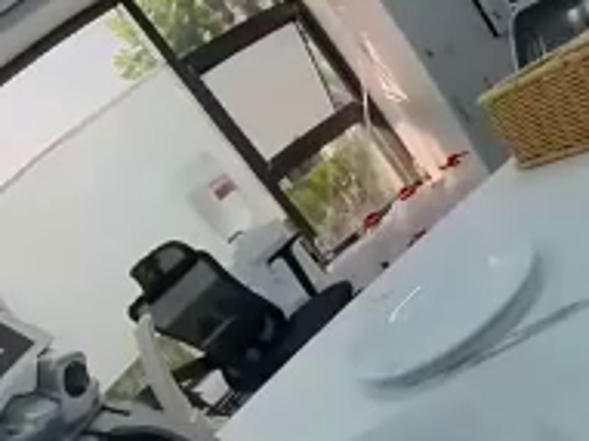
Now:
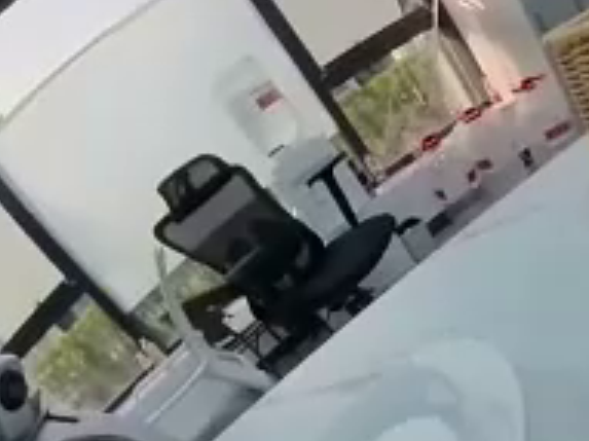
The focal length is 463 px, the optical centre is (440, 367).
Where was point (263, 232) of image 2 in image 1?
[229, 308]
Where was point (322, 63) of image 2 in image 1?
[267, 157]
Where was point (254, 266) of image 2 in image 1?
[227, 337]
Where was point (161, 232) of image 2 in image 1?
[136, 313]
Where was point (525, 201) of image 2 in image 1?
[467, 205]
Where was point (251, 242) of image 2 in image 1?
[219, 317]
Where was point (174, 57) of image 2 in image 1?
[131, 156]
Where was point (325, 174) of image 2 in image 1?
[283, 252]
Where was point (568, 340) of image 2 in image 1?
[513, 227]
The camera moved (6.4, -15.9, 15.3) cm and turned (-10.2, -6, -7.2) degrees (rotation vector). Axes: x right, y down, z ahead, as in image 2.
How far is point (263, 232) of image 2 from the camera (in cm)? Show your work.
Same point in image 1: (229, 308)
Lens distortion: too large to triangulate
Estimated depth ~ 187.2 cm
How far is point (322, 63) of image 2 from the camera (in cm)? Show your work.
Same point in image 1: (267, 157)
Lens distortion: too large to triangulate
Estimated depth ~ 236.4 cm
